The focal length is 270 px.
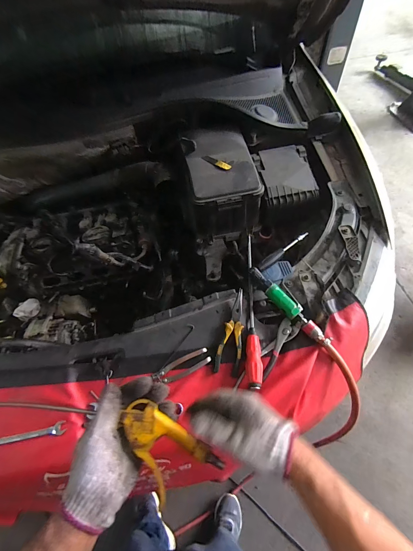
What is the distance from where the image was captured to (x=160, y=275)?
37.33 inches

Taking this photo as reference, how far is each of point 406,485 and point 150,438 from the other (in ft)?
4.78

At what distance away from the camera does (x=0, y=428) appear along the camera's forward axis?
0.56 m

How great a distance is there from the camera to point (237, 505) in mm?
1113

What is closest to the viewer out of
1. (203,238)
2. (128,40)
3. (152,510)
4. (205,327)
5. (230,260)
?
(205,327)

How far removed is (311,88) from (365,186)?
1.484ft

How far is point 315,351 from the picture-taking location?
0.58m

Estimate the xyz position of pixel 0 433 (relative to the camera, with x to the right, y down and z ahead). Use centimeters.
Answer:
(-43.1, 33.0, 55.7)

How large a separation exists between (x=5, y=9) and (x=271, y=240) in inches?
52.28

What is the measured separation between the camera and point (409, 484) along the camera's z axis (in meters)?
1.18

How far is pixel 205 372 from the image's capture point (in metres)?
0.58

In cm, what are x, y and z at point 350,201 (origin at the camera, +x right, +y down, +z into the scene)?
(41.3, -21.3, 76.3)

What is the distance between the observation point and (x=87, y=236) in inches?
33.76

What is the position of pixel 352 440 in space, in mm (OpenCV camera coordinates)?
(683, 773, 1244)

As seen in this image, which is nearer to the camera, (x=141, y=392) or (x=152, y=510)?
(x=141, y=392)

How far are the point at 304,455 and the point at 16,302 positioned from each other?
986 mm

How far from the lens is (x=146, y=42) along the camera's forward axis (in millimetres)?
1796

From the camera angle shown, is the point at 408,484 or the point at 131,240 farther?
the point at 408,484

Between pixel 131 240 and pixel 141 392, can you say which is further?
pixel 131 240

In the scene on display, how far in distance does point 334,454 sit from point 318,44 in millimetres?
2421

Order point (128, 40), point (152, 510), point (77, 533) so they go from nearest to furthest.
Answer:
1. point (77, 533)
2. point (152, 510)
3. point (128, 40)

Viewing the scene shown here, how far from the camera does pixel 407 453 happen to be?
122.5 cm

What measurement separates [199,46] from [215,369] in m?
2.04
